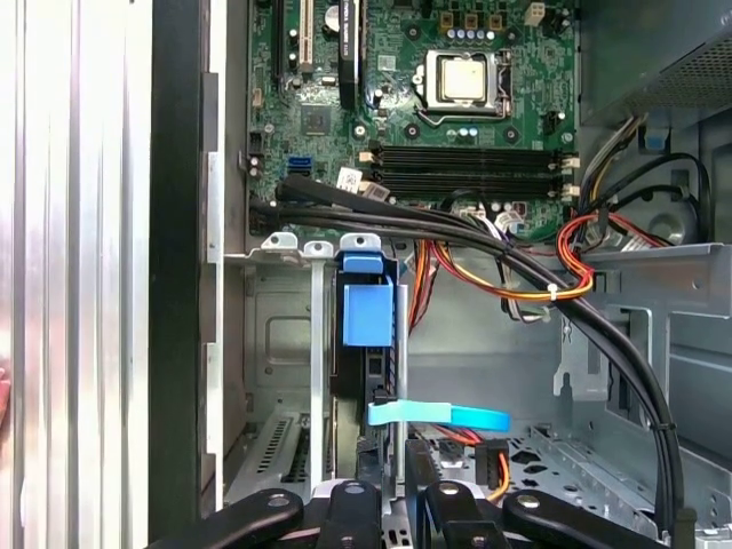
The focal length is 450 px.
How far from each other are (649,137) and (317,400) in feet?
1.099

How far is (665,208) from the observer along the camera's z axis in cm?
35.8

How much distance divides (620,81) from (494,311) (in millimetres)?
182

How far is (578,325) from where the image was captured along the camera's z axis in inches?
10.30

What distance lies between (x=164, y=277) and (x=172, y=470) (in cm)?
7.5

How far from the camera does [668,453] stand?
0.719ft

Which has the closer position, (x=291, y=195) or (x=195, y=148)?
(x=195, y=148)

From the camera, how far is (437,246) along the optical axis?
0.280m

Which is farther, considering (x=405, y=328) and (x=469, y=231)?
(x=469, y=231)

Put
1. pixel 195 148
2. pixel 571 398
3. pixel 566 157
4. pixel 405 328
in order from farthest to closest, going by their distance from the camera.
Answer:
pixel 571 398 → pixel 566 157 → pixel 405 328 → pixel 195 148

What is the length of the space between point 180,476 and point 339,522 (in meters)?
0.106

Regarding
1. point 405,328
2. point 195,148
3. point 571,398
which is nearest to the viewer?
point 195,148

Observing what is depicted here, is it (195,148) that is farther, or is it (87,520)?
(87,520)

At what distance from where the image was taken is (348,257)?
189 mm

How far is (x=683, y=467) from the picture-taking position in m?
0.231

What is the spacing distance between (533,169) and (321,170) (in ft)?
0.518

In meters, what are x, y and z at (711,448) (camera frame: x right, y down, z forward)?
(0.205, 0.100, 0.265)

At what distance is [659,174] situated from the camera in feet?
1.171

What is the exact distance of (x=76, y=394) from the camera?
0.340 meters

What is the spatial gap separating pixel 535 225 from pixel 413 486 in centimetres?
26.4

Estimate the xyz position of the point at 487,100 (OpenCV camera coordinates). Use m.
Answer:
(0.091, -0.134, 0.336)

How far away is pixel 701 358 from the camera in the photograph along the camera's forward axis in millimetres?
279

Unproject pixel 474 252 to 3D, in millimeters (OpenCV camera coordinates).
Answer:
(84, -22, 353)
